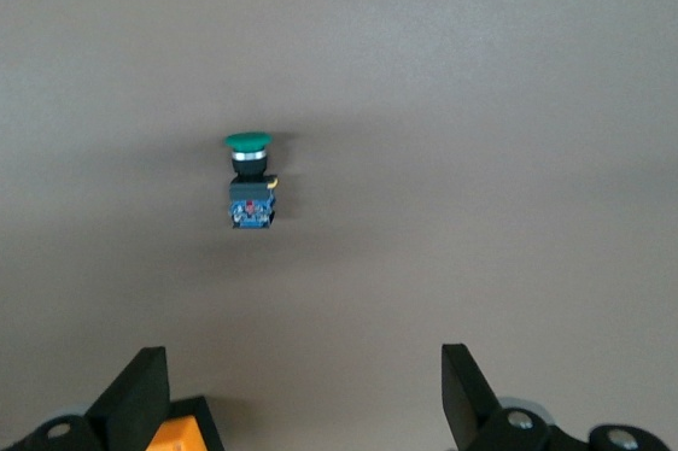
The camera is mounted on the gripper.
range to the green cap from gripper tips - 25.4 centimeters.
